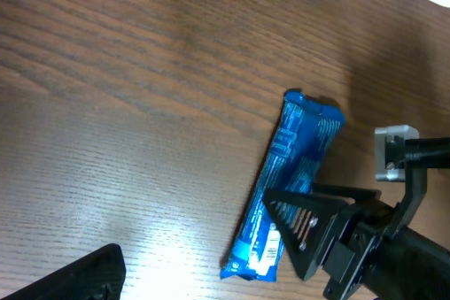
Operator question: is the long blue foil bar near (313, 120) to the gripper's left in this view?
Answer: no
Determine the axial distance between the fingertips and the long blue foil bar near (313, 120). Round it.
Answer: around 0.20 metres
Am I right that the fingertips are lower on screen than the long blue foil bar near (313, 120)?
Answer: yes
